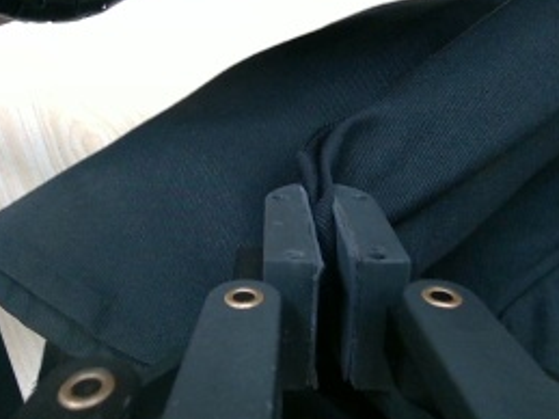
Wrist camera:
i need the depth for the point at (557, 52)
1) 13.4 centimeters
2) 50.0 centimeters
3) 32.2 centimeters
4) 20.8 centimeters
1)
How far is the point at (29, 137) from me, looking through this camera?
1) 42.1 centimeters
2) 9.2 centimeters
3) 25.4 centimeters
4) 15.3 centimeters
3)
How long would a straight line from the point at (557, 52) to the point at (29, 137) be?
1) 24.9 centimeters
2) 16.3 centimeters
1)
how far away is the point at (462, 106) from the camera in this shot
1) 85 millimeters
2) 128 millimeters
2)
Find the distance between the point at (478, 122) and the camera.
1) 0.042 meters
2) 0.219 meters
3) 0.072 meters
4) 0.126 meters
4)
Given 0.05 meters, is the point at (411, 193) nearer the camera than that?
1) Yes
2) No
2)
